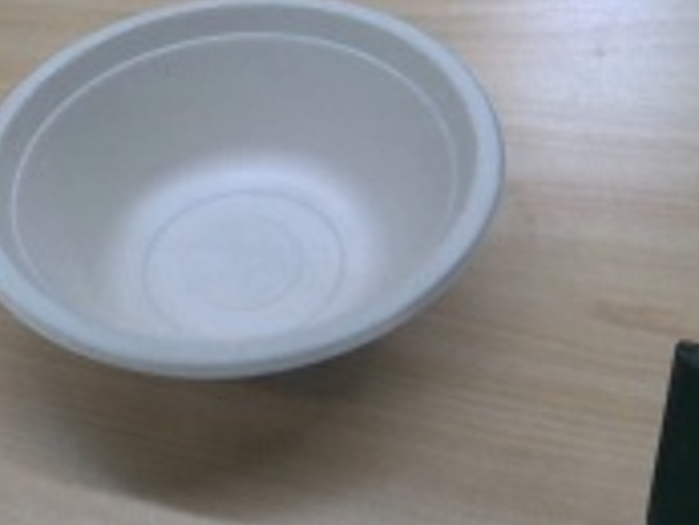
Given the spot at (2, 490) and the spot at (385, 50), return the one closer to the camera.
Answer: The spot at (2, 490).
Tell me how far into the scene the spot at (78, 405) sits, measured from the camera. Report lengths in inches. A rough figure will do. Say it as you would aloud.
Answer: Nine inches.
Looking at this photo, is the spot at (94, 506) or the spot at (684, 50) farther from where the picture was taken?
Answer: The spot at (684, 50).
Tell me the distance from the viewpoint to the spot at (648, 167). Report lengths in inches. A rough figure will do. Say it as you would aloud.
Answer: Eleven inches.
